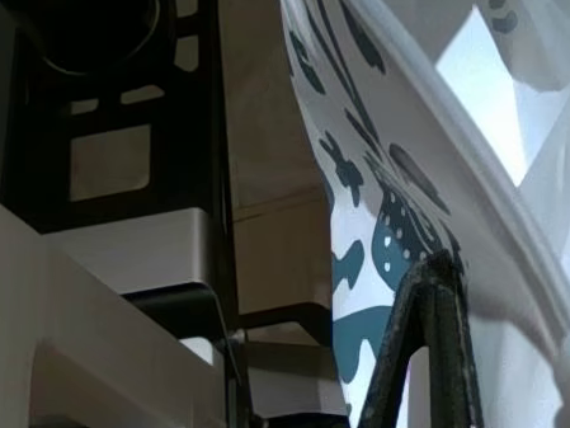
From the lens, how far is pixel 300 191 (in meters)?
1.38

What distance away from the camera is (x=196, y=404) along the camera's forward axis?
1.454 feet

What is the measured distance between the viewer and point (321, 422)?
0.87 metres

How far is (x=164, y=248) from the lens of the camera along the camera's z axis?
1.713 feet

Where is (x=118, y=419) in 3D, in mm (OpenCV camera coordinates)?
(-79, 98, 391)

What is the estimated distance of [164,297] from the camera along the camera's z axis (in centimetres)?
50.9

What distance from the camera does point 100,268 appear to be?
527 millimetres

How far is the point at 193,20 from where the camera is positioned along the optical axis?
2.092 feet

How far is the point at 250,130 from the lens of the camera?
149.1cm

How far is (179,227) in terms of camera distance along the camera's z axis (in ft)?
1.73

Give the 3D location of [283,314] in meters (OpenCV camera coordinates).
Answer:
(-0.002, 0.120, 0.982)
